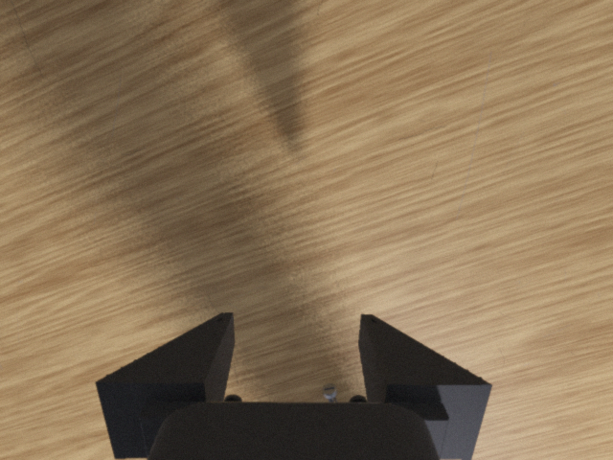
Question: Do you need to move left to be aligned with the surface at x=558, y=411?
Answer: No

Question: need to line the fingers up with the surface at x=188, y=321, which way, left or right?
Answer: Left

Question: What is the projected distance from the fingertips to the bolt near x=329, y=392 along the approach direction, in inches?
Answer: 1.9in

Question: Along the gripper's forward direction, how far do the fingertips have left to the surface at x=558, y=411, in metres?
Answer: 0.056m

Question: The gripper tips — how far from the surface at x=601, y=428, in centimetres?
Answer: 25.5cm

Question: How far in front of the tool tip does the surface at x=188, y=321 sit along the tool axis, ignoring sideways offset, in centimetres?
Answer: 5.4cm

